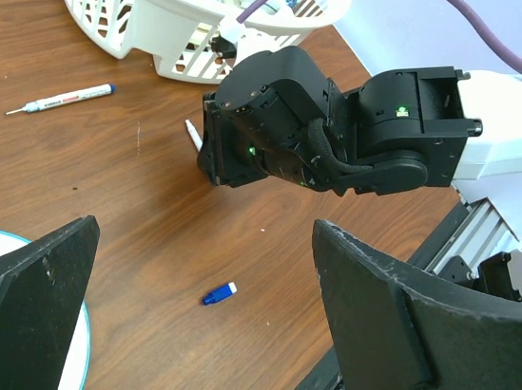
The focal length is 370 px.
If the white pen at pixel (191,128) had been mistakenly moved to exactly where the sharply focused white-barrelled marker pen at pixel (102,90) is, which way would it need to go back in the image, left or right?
right
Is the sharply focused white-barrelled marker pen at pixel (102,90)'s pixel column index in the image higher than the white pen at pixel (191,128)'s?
no
